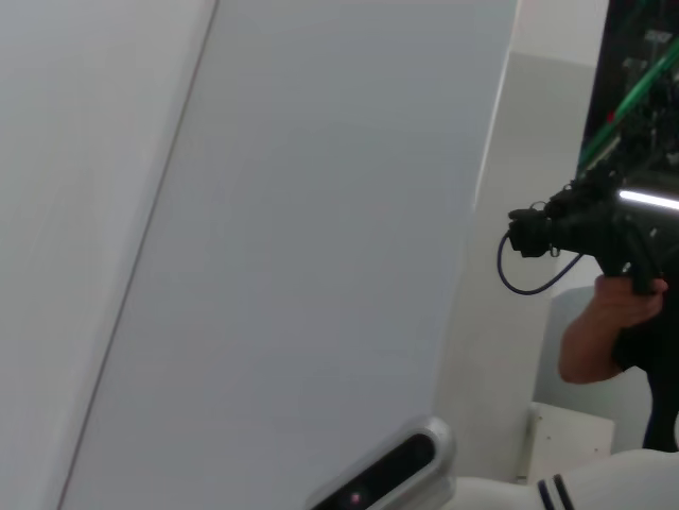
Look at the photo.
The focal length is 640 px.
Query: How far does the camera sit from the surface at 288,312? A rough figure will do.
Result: 30 in
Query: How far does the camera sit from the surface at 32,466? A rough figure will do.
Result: 26 in
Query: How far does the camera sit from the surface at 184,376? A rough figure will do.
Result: 30 in
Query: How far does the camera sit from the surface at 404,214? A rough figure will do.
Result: 31 in
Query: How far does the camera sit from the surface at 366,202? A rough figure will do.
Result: 31 in
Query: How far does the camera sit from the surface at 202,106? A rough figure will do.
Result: 34 in
